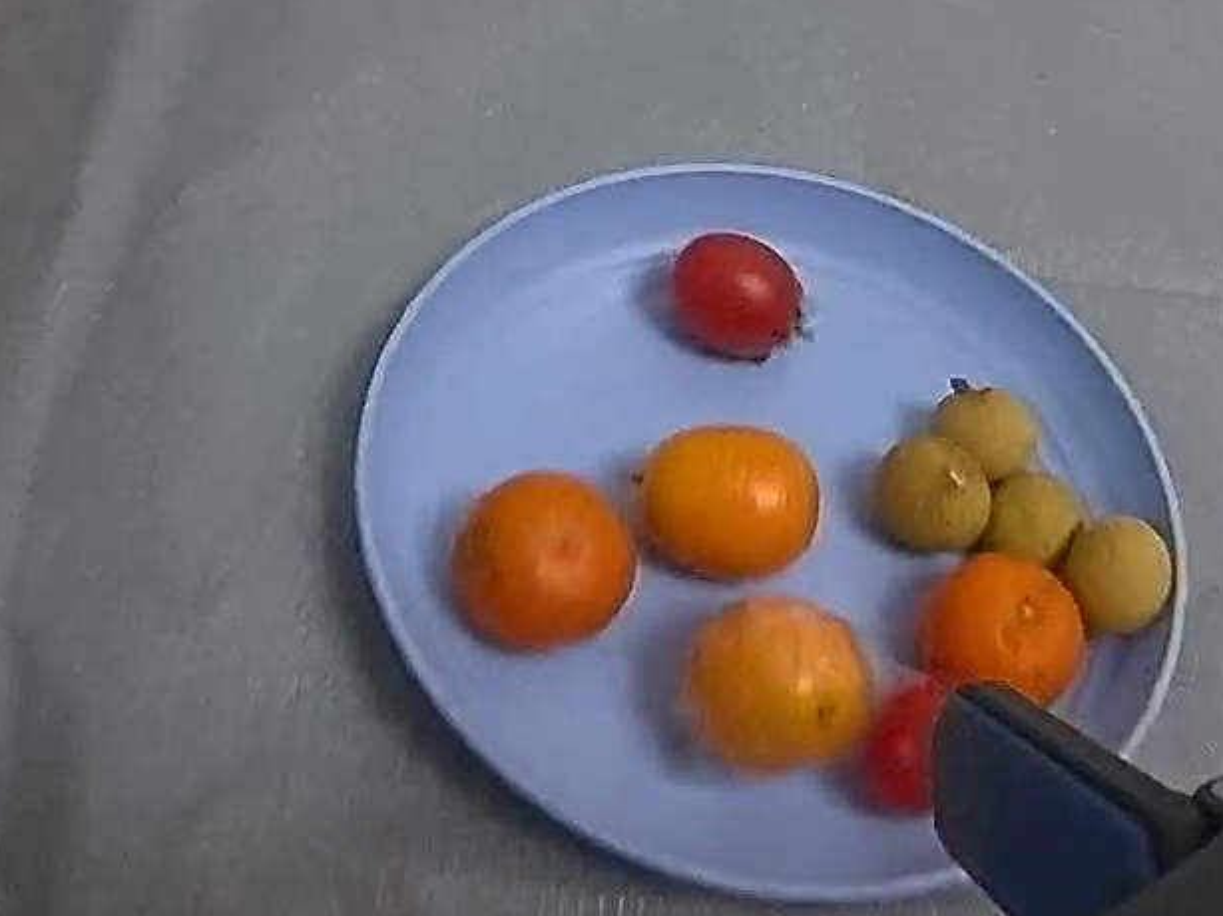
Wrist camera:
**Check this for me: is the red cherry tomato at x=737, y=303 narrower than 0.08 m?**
yes

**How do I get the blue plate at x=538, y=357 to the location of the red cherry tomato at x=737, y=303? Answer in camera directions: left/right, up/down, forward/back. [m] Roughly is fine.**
right 0.05, then up 0.01, then back 0.00

